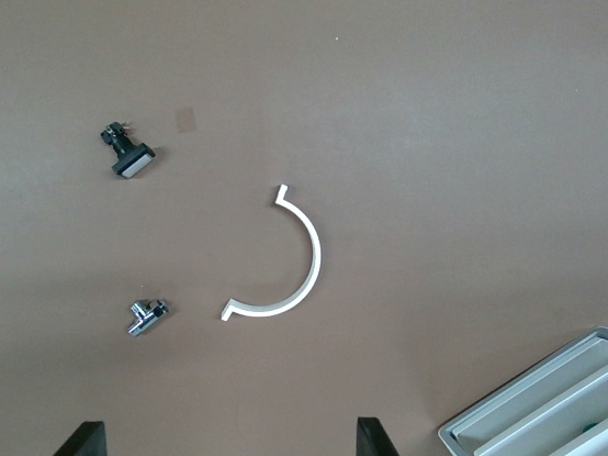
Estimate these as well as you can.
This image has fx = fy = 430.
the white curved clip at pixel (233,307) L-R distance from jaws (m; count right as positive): -0.027
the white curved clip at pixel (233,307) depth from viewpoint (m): 0.570
